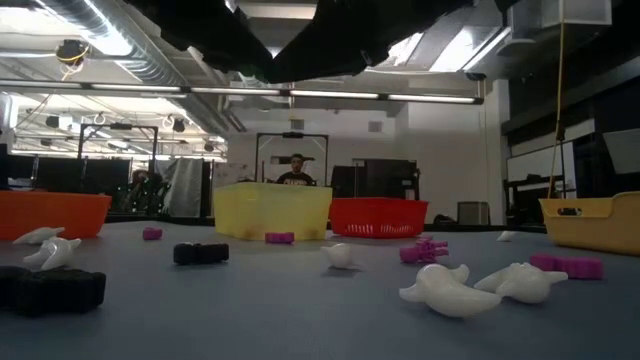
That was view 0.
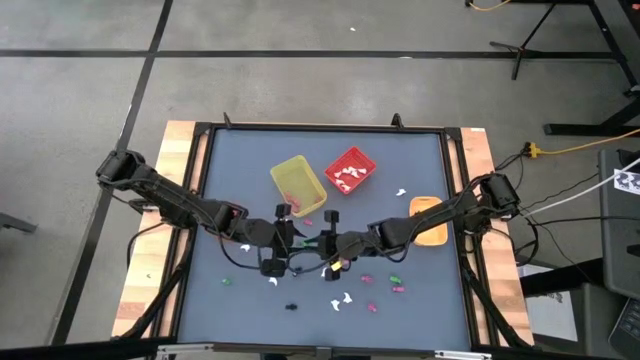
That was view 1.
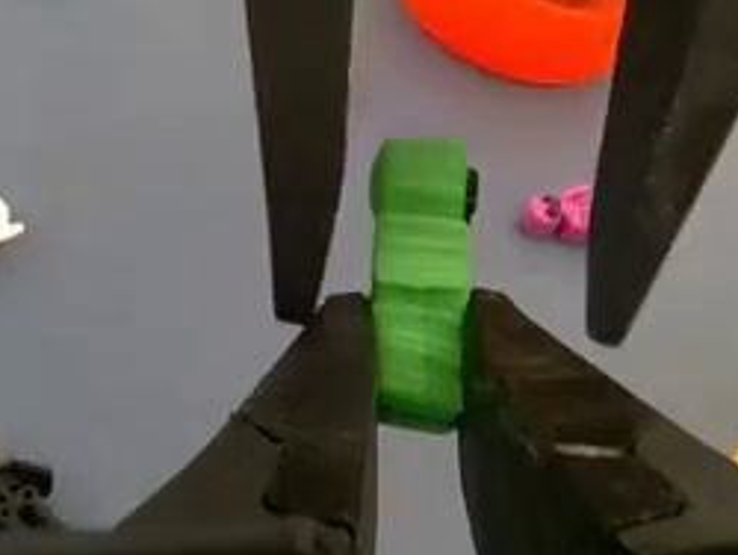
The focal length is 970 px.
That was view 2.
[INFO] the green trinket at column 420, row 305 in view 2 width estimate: 1.0cm
